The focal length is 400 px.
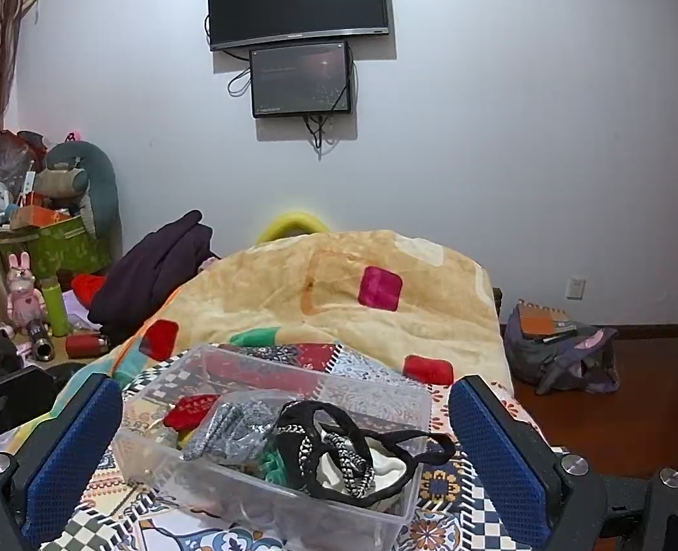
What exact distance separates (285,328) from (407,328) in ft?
0.75

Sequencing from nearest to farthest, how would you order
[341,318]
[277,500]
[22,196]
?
[277,500]
[341,318]
[22,196]

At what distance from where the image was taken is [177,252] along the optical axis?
0.98 metres

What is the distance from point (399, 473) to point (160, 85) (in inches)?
70.80

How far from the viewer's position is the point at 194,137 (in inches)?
62.48

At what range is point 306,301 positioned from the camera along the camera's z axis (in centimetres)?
80.5

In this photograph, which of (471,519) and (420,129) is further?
(420,129)

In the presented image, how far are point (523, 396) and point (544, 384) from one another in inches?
3.52

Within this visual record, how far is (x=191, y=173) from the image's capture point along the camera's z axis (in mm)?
1647

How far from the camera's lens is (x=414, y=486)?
0.828 feet

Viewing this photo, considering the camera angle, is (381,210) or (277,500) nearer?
(277,500)

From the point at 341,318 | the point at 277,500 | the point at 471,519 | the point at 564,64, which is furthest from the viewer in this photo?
the point at 564,64

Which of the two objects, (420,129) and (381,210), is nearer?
(420,129)

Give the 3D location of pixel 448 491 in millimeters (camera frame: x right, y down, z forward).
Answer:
(110, 204, 332)

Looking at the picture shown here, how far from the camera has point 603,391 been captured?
4.118 ft

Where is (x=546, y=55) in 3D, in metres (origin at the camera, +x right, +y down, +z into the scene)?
(0.875, -0.866, 1.282)

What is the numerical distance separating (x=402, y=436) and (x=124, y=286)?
834 millimetres

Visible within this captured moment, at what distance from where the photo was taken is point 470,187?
59.89 inches

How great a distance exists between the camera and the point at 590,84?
1286mm

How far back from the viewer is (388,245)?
0.88 meters

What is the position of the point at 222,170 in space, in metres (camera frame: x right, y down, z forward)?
(-0.494, -0.455, 1.627)

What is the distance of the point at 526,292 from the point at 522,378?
418mm

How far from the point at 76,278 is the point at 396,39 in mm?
1478
